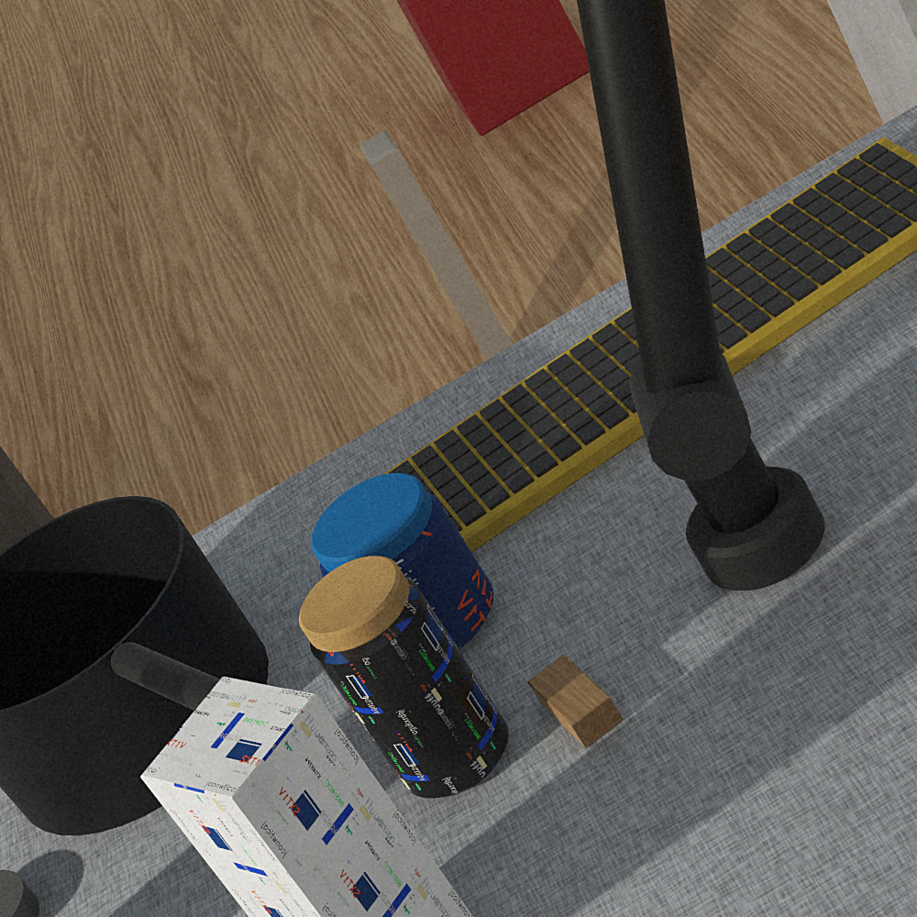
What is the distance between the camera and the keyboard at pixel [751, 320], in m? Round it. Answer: 1.7
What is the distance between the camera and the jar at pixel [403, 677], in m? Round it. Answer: 1.4
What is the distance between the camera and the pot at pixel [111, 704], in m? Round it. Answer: 1.6
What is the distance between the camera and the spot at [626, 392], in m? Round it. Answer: 1.7
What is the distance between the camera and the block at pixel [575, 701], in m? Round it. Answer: 1.4
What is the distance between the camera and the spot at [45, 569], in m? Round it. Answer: 1.7
